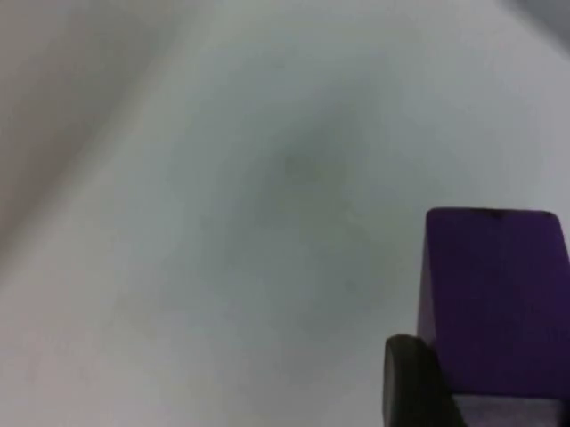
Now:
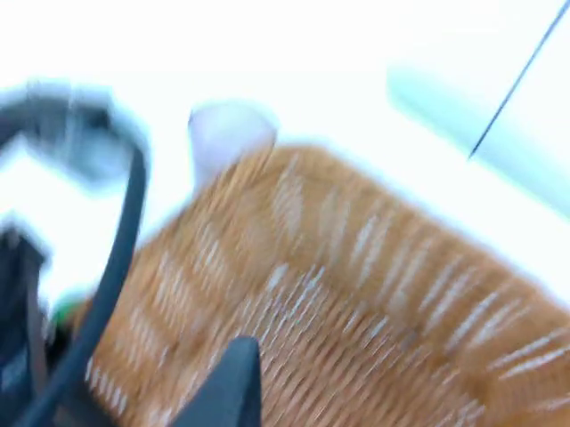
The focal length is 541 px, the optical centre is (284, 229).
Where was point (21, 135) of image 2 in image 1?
moved
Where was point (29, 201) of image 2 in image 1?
out of view
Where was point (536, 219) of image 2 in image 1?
out of view
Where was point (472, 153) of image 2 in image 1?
out of view
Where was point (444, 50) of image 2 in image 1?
out of view
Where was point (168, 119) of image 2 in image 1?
out of view
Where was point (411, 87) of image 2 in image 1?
out of view
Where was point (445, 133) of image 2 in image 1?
out of view
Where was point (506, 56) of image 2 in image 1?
out of view
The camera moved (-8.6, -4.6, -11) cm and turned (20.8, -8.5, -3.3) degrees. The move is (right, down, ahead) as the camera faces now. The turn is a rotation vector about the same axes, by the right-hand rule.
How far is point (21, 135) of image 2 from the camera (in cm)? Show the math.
In image 1: it moved, so can't triangulate
Depth: about 22.5 cm
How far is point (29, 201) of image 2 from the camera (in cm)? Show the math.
In image 1: out of view, so can't triangulate
Depth: about 48.6 cm
